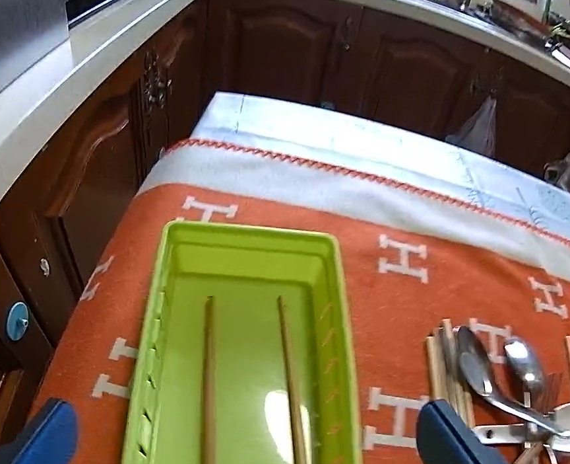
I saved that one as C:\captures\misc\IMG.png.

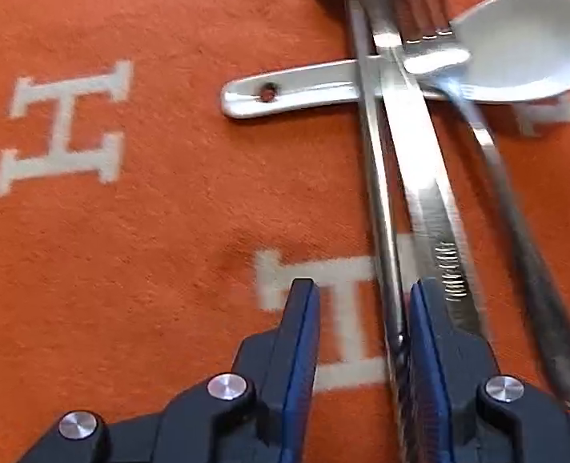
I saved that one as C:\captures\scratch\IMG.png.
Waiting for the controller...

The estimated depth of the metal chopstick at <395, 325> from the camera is 12.9 cm.
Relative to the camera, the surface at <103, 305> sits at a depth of 13.5 cm.
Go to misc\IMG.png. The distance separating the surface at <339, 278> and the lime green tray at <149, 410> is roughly 14.2 cm.
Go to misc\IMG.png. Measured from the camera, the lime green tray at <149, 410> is 20.1 cm away.
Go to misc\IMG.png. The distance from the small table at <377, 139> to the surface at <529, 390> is 34.5 cm.
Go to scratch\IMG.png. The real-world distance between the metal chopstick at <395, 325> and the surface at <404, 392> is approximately 1.9 cm.
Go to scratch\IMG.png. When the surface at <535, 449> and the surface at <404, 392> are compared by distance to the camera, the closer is the surface at <535, 449>.
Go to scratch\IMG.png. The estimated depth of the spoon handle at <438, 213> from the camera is 13.4 cm.
